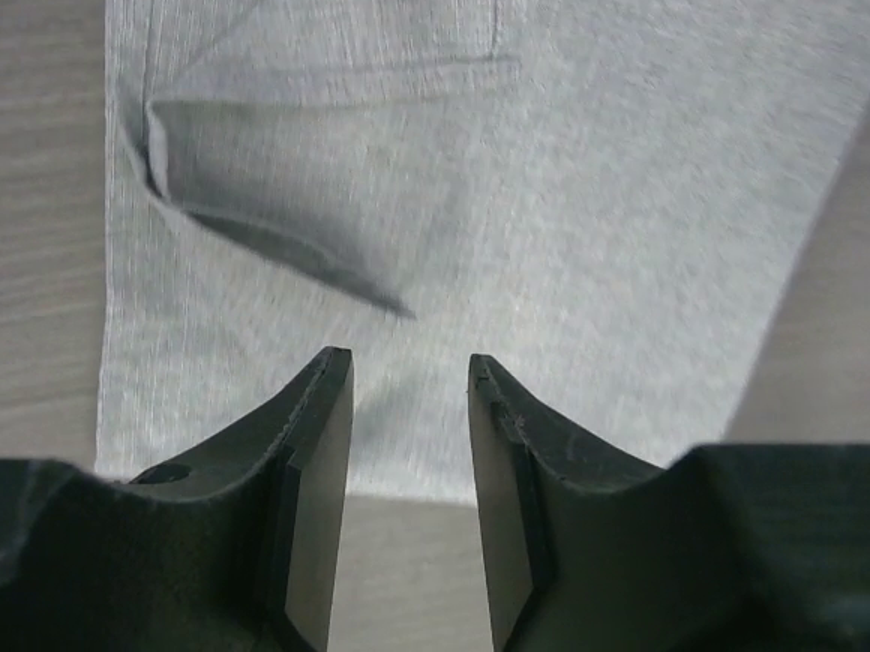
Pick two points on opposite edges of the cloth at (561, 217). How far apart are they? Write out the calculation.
Actual size ≈ 26.5 cm
Opposite edges: (107, 217), (813, 217)
Size in pixels = 813 − 107 = 706 px
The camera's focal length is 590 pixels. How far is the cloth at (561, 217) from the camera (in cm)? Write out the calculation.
Distance from the camera = focal length × actual size / size in pixels = 590 × 26.5 / 706 = 22.1 cm
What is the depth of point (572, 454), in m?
0.08
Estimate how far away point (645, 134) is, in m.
0.21
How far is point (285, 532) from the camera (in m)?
0.07
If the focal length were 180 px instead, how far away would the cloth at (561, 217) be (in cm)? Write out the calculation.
Distance from the camera = focal length × actual size / size in pixels = 180 × 26.5 / 706 = 6.8 cm
